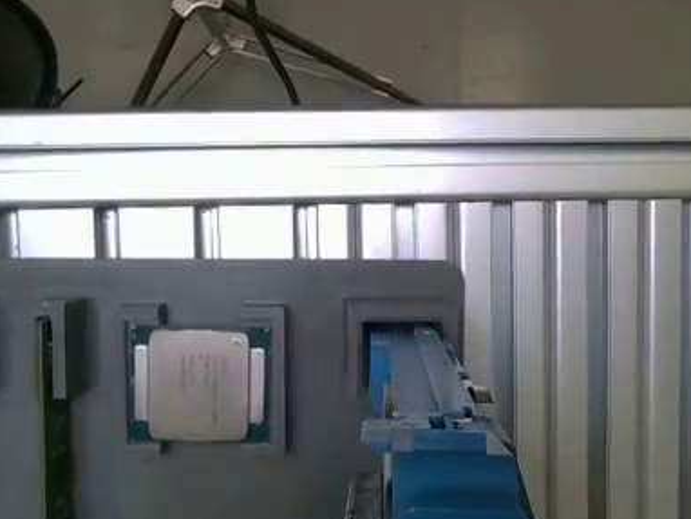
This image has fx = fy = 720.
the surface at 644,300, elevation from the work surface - 0 inches
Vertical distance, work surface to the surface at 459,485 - 7 inches
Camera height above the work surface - 11 inches
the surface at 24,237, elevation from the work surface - 0 inches
